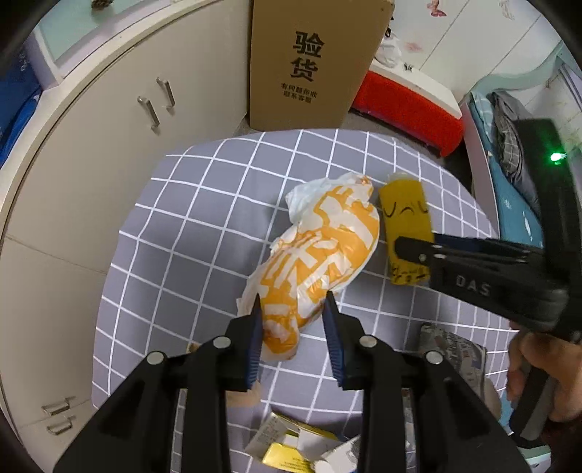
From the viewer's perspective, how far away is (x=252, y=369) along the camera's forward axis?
0.07 meters

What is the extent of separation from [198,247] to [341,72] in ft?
2.71

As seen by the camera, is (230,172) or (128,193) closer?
(230,172)

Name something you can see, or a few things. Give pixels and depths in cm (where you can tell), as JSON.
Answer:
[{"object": "orange-and-white bag", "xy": [320, 254], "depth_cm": 11.7}, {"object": "cartons", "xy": [294, 444]}]

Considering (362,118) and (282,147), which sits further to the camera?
(362,118)

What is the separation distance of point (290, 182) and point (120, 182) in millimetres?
404

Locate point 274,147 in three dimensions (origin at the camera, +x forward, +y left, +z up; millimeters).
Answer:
(215, 19, 98)

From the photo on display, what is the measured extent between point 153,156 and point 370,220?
54.5 centimetres

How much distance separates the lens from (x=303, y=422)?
15.1 centimetres

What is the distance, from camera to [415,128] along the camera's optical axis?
1084mm

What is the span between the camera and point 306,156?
21.7 centimetres

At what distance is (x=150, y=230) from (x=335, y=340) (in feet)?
0.59

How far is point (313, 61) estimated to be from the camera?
2.004 ft

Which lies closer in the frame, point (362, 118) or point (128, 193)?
point (128, 193)

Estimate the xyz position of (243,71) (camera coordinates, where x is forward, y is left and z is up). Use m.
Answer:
(0.699, 0.202, 0.706)

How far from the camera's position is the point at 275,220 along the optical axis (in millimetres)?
195

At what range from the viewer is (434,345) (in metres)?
0.16

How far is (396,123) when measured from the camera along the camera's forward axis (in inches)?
43.64
